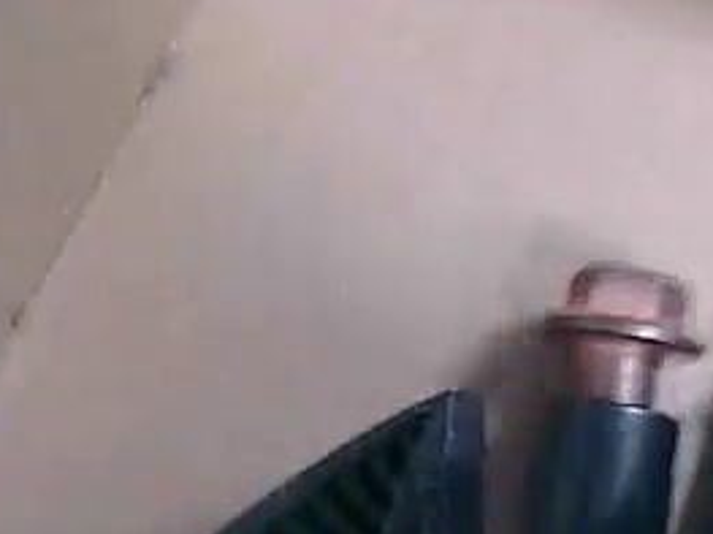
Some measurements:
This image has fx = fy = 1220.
est. distance the spot at pixel column 576, row 239 to the spot at pixel column 207, row 372 (mm)	56
the spot at pixel column 538, row 299 distance from lens (mm)	175
the spot at pixel column 364, row 361 z-depth (mm)	176
line length the black sleeve at column 592, row 527 to the spot at pixel column 397, row 353 (mm)	40
camera-to-black sleeve at column 592, row 527 distance (mm)	149
measured depth of the spot at pixel column 397, row 353 (mm)	175
camera range to the spot at pixel column 576, row 239 (mm)	175
